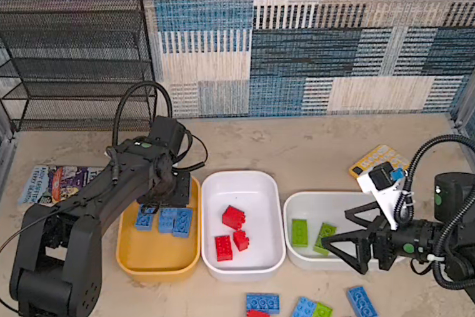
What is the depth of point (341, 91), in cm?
123.1
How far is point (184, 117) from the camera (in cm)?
126.3
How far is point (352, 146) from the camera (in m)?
1.20
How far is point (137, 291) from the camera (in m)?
0.93
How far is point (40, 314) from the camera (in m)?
0.58
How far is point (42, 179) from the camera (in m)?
1.08
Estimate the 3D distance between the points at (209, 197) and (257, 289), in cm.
23.8
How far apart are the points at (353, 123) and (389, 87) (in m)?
0.13
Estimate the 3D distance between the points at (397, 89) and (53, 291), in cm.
100.9
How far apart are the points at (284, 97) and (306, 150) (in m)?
0.16
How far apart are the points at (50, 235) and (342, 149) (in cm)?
80.0
